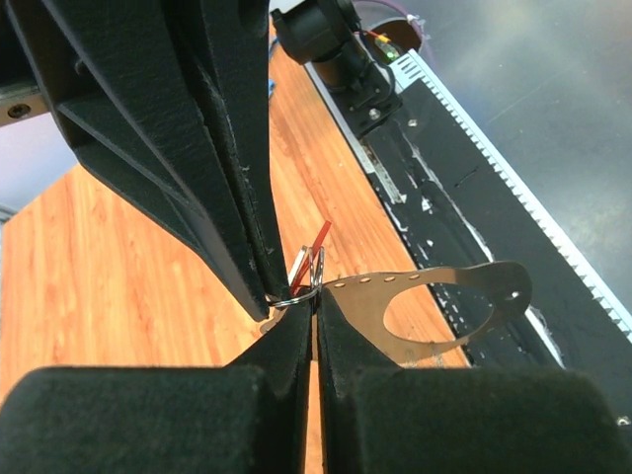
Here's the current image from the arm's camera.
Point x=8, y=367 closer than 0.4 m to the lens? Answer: no
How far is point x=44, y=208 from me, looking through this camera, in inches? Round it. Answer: approx. 33 in
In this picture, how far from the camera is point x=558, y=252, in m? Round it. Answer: approx. 0.38 m
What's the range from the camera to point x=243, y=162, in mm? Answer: approx. 99 mm
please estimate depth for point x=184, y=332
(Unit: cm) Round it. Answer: approx. 56 cm
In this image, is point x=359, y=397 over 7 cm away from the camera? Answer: no
